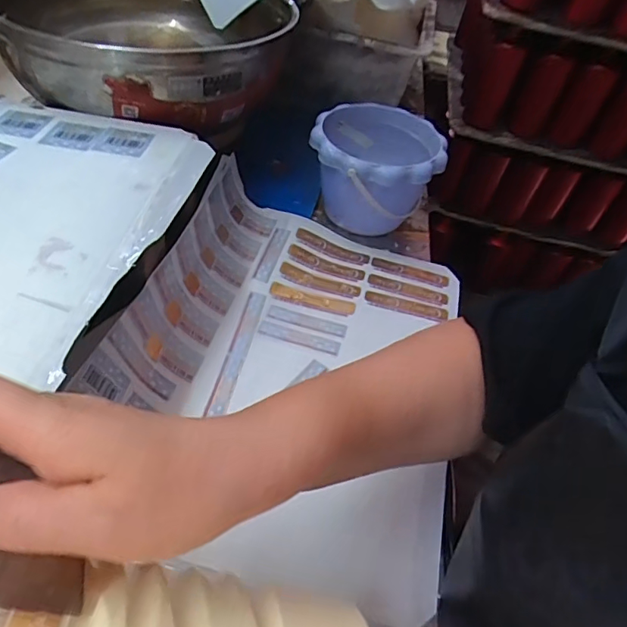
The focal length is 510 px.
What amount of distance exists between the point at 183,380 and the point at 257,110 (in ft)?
1.692

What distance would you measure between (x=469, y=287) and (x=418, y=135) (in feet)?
2.895

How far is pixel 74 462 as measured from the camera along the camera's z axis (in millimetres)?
184

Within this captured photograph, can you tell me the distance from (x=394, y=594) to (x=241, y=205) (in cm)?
42.3

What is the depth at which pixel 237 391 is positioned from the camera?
0.450 m

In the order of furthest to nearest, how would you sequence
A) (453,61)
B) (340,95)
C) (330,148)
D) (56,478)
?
(453,61)
(340,95)
(330,148)
(56,478)

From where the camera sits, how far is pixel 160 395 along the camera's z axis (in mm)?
427

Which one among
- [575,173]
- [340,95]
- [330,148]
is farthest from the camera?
[575,173]

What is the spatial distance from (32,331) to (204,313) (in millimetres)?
190

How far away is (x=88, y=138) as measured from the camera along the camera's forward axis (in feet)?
1.524

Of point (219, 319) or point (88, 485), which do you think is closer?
point (88, 485)

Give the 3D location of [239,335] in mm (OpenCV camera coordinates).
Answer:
(-72, 22, 492)

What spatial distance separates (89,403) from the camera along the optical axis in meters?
0.199

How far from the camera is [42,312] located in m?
0.328

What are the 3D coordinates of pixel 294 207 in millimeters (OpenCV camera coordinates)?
(-24, -138, 658)

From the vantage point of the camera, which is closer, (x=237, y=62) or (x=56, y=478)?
(x=56, y=478)

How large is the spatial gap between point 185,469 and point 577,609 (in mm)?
174

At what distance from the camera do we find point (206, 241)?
51.9 cm

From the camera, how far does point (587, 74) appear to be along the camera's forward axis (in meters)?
1.049

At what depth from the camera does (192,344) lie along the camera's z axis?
18.47 inches

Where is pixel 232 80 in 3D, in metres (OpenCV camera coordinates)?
(-0.078, -0.224, 0.487)

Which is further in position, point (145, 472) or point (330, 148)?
point (330, 148)

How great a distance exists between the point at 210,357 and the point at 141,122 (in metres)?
0.236
